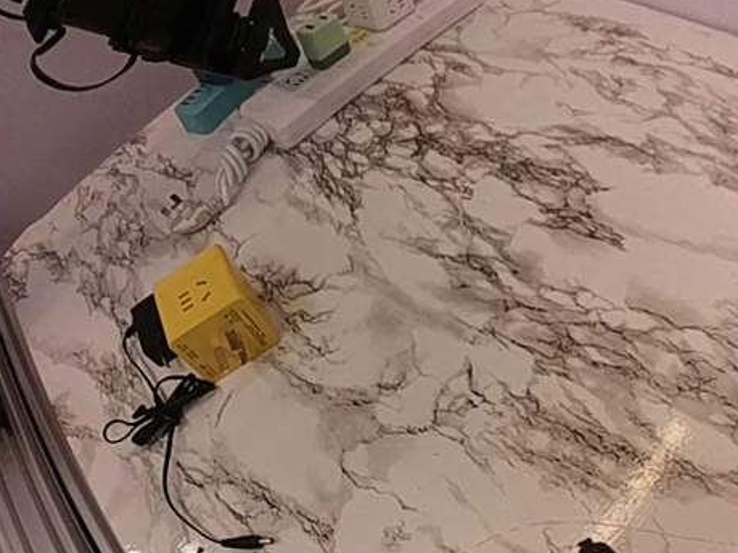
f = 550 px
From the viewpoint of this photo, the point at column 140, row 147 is 61.2 cm away.
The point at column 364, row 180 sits 45.7 cm from the camera.
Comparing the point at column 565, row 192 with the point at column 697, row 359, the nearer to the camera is the point at column 697, row 359.
